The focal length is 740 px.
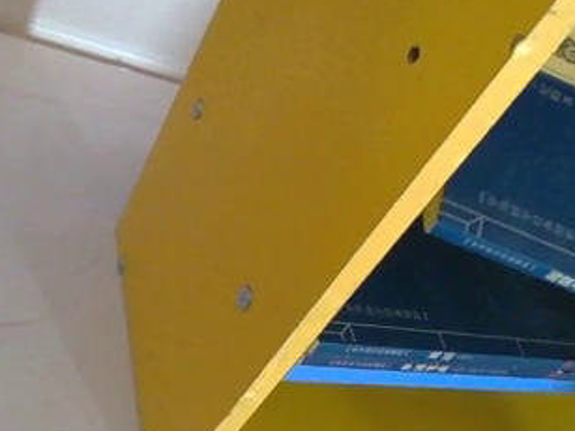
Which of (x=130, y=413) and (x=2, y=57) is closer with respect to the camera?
(x=130, y=413)

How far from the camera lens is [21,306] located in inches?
16.87

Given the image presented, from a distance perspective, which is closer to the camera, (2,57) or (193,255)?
(193,255)

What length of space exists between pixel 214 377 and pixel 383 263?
0.306 ft

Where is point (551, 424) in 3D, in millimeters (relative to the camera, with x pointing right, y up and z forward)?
(204, -161, 556)

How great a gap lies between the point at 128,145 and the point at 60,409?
0.782 feet

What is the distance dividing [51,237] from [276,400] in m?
0.178

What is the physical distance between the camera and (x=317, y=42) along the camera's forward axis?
29.8 centimetres

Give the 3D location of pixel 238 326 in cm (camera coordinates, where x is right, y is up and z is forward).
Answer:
(-2.1, -4.9, 32.0)

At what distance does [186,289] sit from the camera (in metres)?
0.380

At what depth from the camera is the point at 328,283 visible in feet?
0.863

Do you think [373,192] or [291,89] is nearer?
[373,192]

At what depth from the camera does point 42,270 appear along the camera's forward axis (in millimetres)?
452

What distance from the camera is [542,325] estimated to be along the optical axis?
0.366 metres

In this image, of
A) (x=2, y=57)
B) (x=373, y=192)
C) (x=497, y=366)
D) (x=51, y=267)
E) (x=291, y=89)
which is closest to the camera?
(x=373, y=192)

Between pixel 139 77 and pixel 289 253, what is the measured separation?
39.4 centimetres

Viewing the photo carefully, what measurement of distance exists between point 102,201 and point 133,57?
0.591 ft

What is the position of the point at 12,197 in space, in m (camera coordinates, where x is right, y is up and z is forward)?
(-0.179, 0.011, 0.482)

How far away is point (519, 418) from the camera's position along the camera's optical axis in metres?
0.544

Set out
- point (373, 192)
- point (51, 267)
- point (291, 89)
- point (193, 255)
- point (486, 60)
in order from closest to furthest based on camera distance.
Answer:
point (486, 60)
point (373, 192)
point (291, 89)
point (193, 255)
point (51, 267)

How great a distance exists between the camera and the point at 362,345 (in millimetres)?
303

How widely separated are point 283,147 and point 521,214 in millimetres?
100

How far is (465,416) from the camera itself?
520 mm
